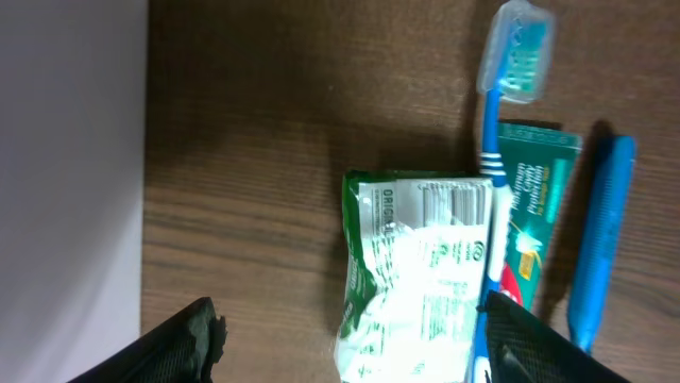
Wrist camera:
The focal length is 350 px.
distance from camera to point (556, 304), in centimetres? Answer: 16.1 cm.
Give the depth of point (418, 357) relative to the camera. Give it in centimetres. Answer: Looks like 13.2 cm.
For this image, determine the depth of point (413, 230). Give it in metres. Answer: 0.124 m from the camera.
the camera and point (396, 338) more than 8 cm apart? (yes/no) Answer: yes
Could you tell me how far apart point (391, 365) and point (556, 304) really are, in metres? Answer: 0.088 m or so.
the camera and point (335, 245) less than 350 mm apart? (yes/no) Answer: yes
